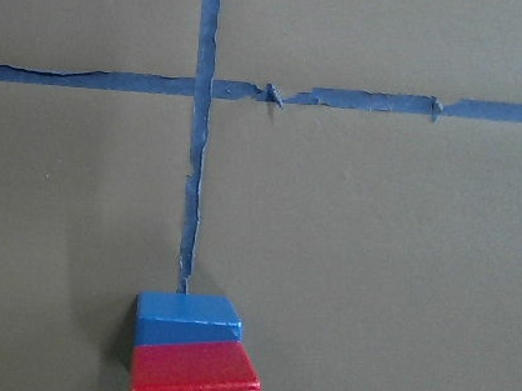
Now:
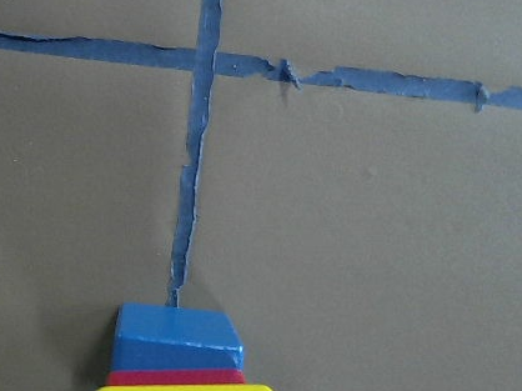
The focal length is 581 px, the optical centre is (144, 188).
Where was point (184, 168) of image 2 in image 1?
[188, 177]
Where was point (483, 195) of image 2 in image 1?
[441, 191]
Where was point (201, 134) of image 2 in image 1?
[202, 148]
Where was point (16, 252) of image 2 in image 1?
[51, 252]
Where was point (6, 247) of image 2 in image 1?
[43, 248]
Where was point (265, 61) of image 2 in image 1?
[254, 86]
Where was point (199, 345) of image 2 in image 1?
[205, 322]
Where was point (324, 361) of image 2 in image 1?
[311, 335]
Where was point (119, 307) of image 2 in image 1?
[138, 295]
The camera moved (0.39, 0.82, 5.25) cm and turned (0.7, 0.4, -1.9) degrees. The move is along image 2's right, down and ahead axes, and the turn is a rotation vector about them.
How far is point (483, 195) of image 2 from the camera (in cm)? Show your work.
In image 1: (441, 191)
Lens distortion: small
Without the rotation = (441, 191) rotated by (-0.7, -0.4, 1.9) degrees = (436, 208)
Shift in x = 436 - 483 = -47 px
Pixels from centre = 436 - 144 = 292 px
Depth = (focal length × move right - pixels from centre × move ahead) / shift = (581 × 0.39 - 292 × 5.25) / (-47) = (226.59 - 1533) / (-47) = -1306.41 / (-47) = 27.8 cm
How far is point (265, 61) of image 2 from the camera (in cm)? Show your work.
In image 1: (254, 86)
Lens distortion: small
Without the rotation = (254, 86) rotated by (-0.7, -0.4, 1.9) degrees = (253, 97)
Shift in y = 97 - 61 = 36 px
Pixels from centre = 97 - 188 = -91 px
Depth = (focal length × move down - pixels from centre × move ahead) / shift = (581 × 0.82 - (-91) × 5.25) / 36 = (476.42 - (-477.75)) / 36 = 954.17 / 36 = 26.5 cm
